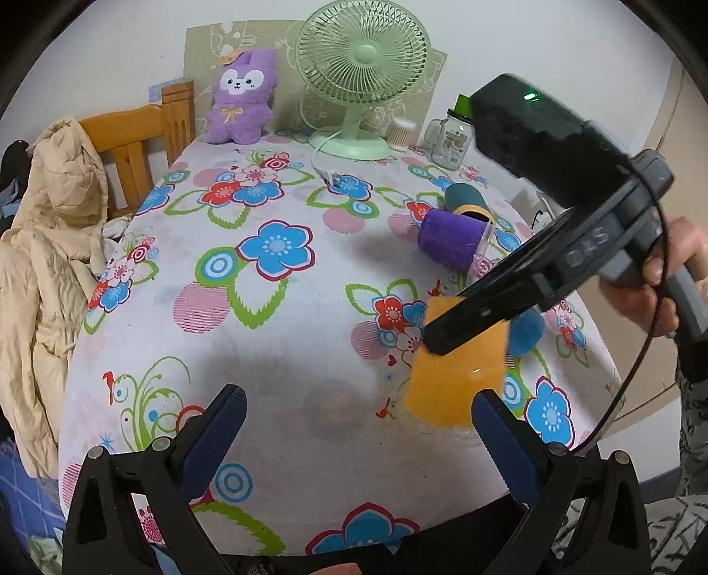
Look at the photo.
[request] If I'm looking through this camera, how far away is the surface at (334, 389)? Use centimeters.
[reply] 19.3 centimeters
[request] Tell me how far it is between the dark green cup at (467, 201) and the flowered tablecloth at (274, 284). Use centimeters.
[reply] 25.6 centimeters
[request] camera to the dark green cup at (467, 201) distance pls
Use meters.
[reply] 0.309 meters
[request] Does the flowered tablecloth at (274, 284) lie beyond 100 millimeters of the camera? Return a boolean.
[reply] true
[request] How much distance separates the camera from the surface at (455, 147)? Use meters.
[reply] 0.455 meters
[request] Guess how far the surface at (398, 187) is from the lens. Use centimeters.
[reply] 39.1 centimeters
